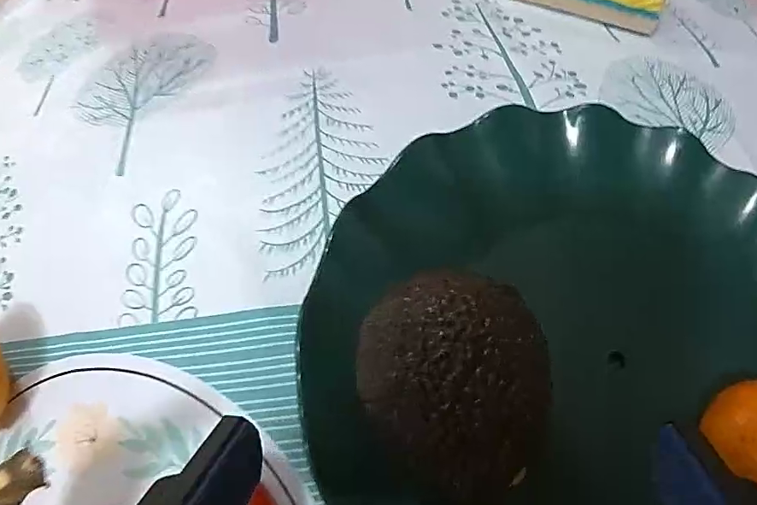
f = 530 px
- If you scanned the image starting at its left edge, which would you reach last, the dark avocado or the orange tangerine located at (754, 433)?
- the orange tangerine
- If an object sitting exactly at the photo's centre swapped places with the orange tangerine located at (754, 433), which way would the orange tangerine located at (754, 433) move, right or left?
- left
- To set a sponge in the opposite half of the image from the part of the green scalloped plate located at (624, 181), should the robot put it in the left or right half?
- left
